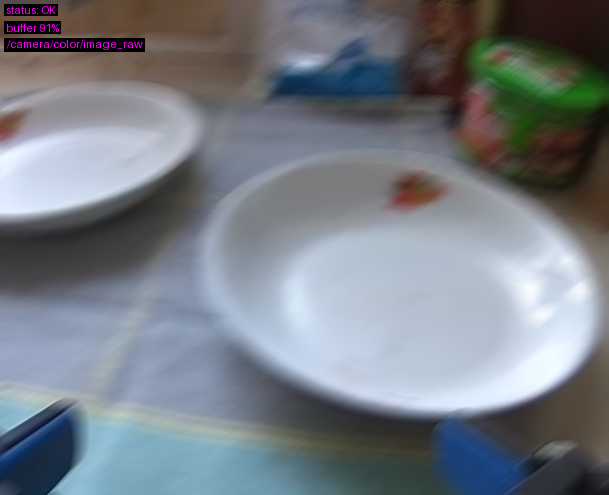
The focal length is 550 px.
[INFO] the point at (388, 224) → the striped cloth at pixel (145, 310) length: 139mm
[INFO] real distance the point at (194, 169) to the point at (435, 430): 227mm
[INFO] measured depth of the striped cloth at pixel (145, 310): 243mm
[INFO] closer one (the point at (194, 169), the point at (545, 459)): The point at (545, 459)
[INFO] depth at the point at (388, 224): 303mm
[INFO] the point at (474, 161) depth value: 381mm
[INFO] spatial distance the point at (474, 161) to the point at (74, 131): 289mm
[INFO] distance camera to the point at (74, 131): 369mm
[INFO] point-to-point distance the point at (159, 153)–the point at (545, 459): 306mm
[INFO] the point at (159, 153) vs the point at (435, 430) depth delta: 140mm
